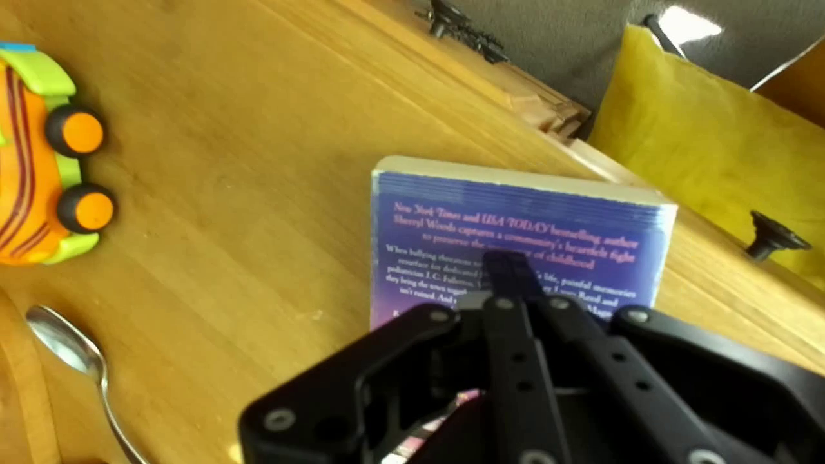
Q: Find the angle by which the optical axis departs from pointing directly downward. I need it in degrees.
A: 27 deg
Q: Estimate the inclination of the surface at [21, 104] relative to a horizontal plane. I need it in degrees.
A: 77 deg
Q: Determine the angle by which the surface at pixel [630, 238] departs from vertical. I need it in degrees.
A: 82 deg
